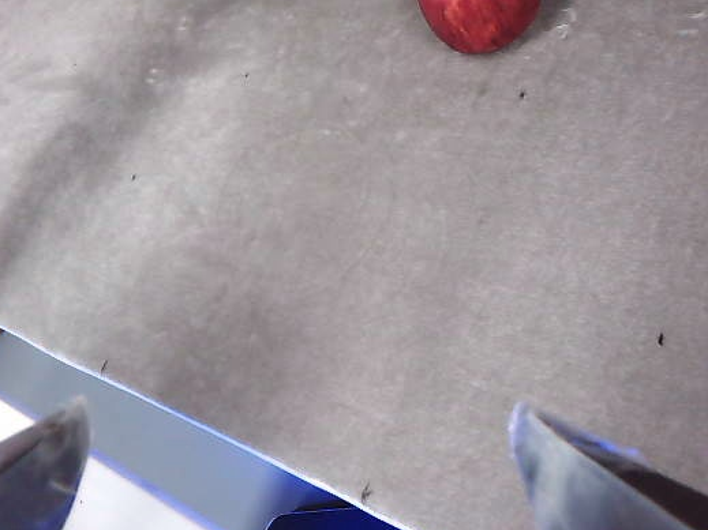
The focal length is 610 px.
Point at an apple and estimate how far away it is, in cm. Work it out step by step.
Position in the image: (478, 14)
Edge pixels: (424, 14), (535, 14)
Span in the image = 535 − 424 = 111 px
Real span ≈ 6.3 cm
Distance from the camera = focal length × real span ÷ span in the image = 610 × 6.3 ÷ 111 = 34.6 cm
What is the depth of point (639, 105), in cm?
33.1
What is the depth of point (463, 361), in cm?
32.7
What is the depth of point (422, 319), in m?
0.345
